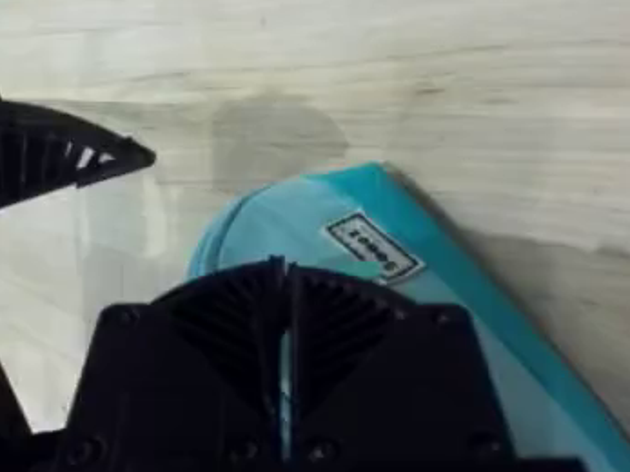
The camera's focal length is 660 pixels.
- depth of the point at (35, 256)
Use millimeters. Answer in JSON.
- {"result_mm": 472}
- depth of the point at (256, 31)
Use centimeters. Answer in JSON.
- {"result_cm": 33.2}
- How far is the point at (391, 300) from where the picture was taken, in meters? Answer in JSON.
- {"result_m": 0.161}
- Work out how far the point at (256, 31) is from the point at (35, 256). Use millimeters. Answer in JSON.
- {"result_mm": 252}
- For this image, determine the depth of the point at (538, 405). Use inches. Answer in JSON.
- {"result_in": 8.5}
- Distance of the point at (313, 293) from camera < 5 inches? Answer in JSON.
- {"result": false}
